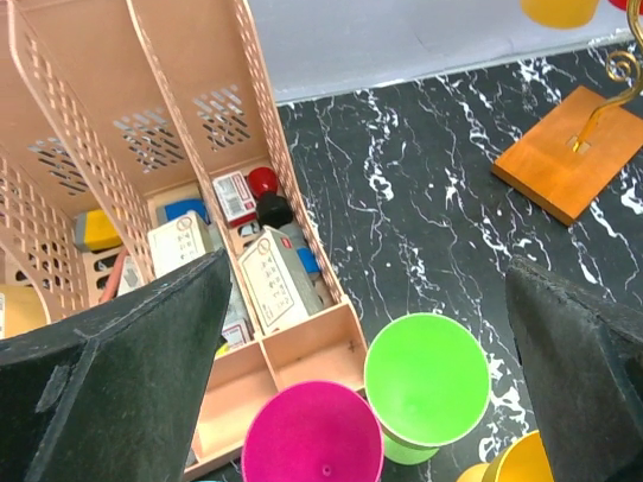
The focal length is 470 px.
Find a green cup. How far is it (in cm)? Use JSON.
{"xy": [425, 372], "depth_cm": 35.3}
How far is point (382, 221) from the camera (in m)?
0.562
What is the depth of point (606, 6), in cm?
74.5
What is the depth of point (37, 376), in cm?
6.5
